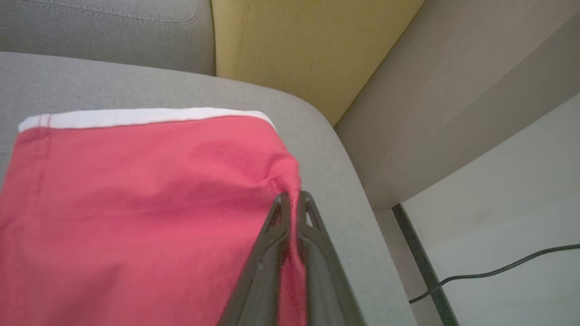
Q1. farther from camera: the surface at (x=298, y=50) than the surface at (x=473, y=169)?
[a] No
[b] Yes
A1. a

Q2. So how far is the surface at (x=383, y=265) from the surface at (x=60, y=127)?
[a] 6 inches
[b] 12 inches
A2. b

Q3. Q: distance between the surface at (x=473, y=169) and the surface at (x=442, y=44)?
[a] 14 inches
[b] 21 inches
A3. a

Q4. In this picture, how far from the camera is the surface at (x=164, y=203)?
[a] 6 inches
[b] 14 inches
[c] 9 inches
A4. a

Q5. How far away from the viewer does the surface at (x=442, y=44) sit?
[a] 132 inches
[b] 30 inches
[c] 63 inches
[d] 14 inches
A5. d

